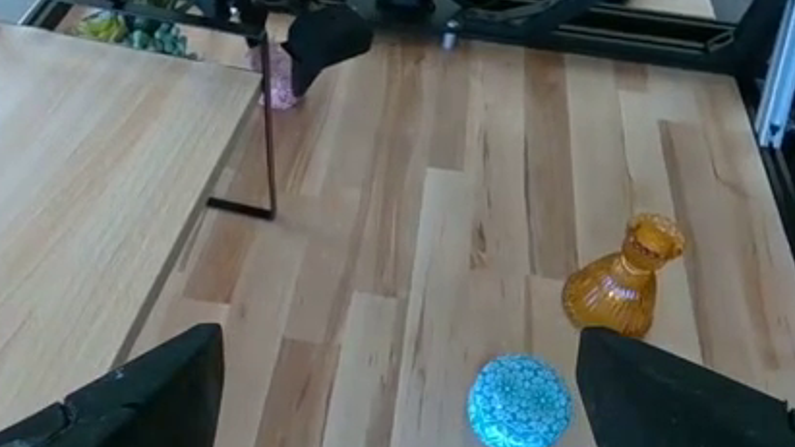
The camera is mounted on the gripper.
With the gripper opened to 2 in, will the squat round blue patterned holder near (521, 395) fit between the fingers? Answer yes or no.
no
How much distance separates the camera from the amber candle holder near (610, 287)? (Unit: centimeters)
It's about 46.4 cm away.
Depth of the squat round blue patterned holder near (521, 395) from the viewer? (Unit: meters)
0.401 m.
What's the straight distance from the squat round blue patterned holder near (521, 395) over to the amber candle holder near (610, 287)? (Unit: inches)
I'd say 4.9 in.
